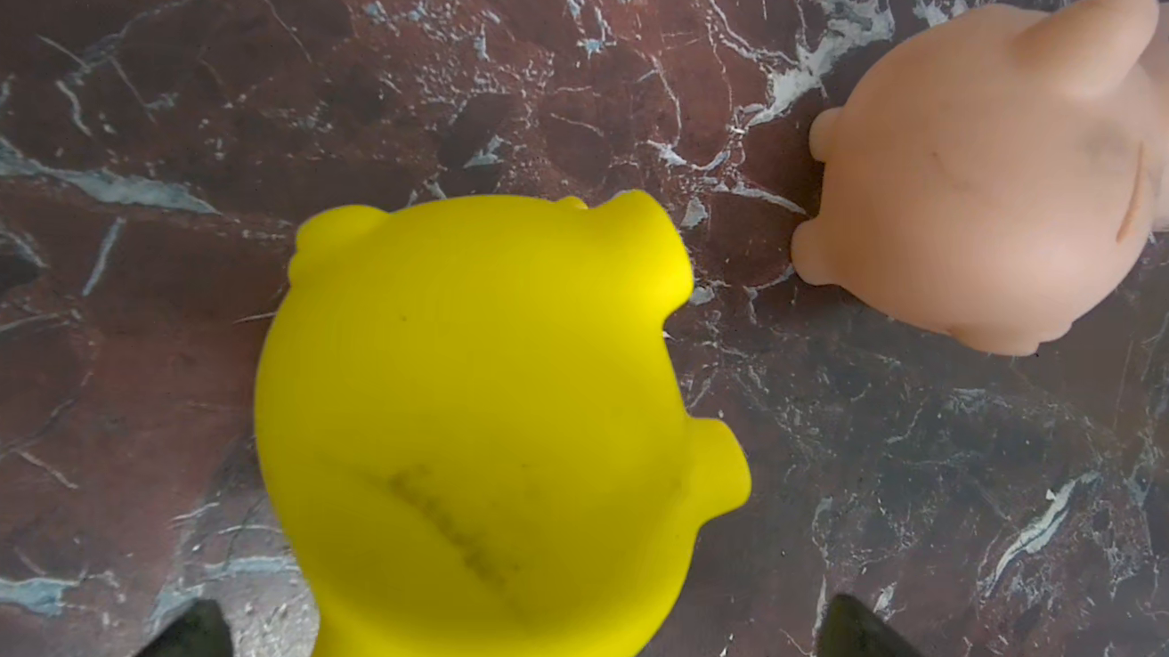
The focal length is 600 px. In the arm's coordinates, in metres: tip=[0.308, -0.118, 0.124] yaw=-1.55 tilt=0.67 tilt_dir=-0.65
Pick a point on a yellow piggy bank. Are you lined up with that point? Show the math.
Yellow piggy bank: at (476, 435)
Where the gripper would land, going straight down: (484, 582)
Offset right in the picture ≈ -0.001 m
Offset up in the picture ≈ 0.024 m
Picture right, in the arm's axes = (cos(yaw), sin(yaw)) = (cos(-1.55), sin(-1.55)) = (0.021, -1.000)
Picture up, in the arm's axes = (-sin(yaw), cos(yaw)) = (1.000, 0.021)
Move = offset right × picture right + offset up × picture up = -0.001 × (0.021, -1.000) + 0.024 × (1.000, 0.021) = (0.024, 0.002) m
Goal = tip + move = (0.308, -0.118) + (0.024, 0.002) = (0.332, -0.116) m
Length of the move = √(0.024² + 0.002²) = 0.024 m
Lined up (within 0.02 m)? 0.024 ≥ 0.02, so no
